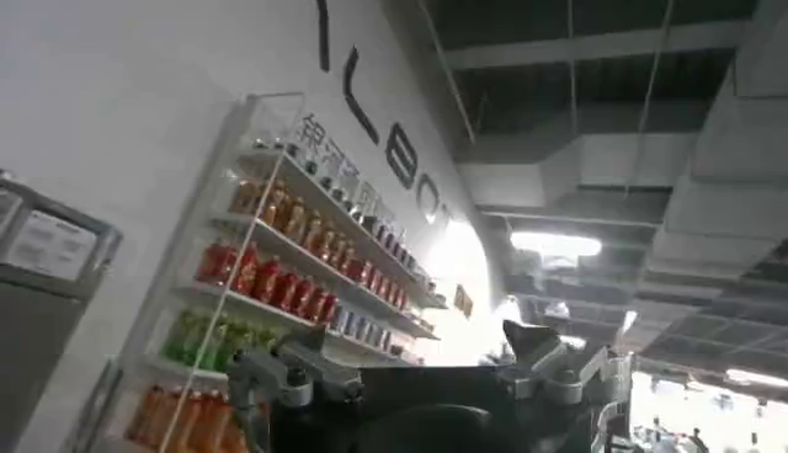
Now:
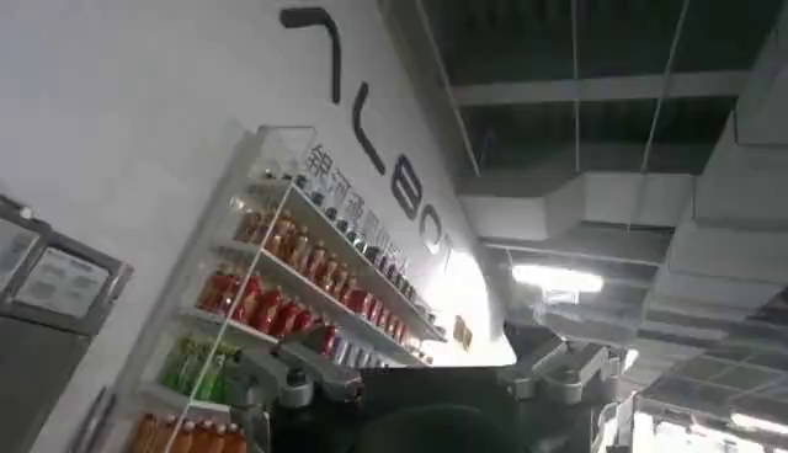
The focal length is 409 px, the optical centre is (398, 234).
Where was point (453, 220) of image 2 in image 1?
[450, 189]
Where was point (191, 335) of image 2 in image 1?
[192, 307]
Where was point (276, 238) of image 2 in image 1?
[271, 208]
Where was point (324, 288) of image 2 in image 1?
[322, 258]
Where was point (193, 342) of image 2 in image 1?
[194, 315]
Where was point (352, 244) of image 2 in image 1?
[349, 214]
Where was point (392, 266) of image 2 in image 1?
[389, 235]
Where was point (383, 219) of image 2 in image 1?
[379, 189]
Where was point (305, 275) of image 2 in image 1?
[302, 245]
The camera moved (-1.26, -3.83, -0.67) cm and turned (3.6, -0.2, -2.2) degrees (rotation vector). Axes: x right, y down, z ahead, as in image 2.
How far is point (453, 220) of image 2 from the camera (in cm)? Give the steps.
Match in image 1: (450, 189)
Lens distortion: small
Corrected for the turn = (450, 189) rotated by (-3.6, 0.2, 2.2) degrees = (452, 217)
Disparity in y = 217 - 220 = -3 px, too small to triangulate
Depth ≈ 505.8 cm
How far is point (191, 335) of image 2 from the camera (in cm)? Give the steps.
Match in image 1: (192, 307)
Lens distortion: small
Corrected for the turn = (192, 307) rotated by (-3.6, 0.2, 2.2) degrees = (188, 326)
Disparity in y = 326 - 335 = -9 px, too small to triangulate
Depth ≈ 174.0 cm
